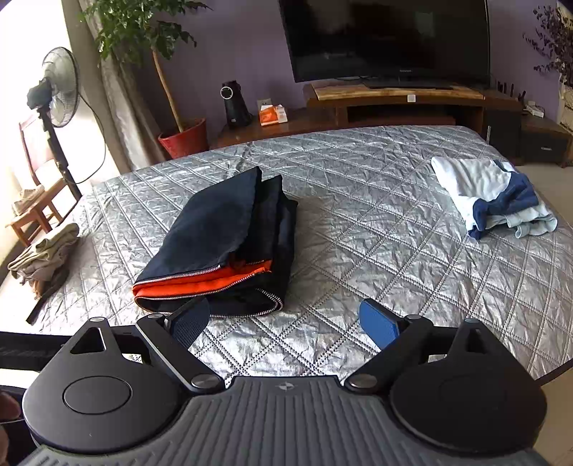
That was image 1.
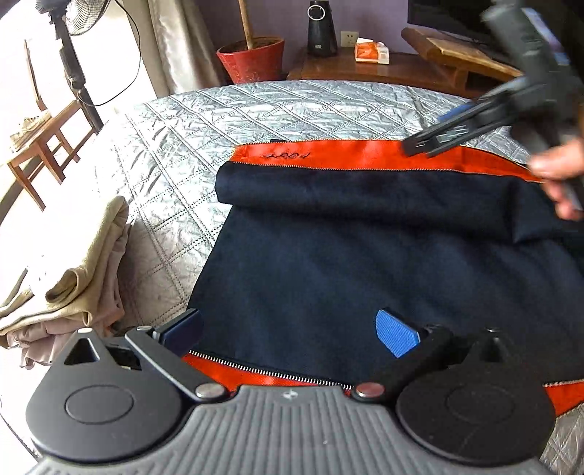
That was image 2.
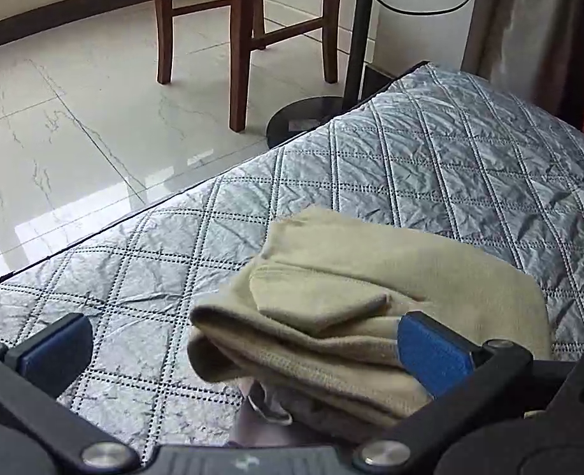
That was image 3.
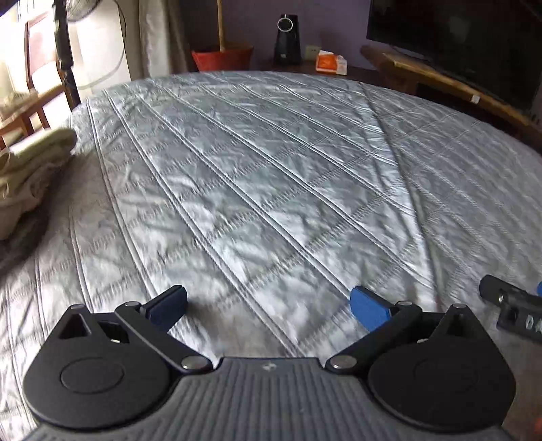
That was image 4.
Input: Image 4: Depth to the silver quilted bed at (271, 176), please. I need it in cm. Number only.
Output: 24.3
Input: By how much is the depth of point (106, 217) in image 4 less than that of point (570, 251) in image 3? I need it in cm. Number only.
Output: 14.4
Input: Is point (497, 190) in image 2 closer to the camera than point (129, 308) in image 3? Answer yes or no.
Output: Yes.
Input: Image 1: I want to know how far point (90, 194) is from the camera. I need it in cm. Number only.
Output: 68.0
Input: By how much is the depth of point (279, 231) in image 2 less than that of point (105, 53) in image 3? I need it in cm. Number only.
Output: 118.8
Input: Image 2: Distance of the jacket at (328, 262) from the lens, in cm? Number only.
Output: 21.2
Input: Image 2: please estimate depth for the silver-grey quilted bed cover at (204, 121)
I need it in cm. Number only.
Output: 37.6
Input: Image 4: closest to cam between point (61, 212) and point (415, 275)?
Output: point (415, 275)
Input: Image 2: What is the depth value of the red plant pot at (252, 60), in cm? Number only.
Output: 74.2
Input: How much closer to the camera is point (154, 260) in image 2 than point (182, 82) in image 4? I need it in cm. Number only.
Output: 19.6
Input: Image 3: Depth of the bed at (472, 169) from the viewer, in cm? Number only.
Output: 42.3
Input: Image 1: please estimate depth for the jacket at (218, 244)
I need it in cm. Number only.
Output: 30.1
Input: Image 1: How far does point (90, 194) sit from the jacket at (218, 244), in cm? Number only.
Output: 68.9
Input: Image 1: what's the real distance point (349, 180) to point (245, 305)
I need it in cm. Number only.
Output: 28.7
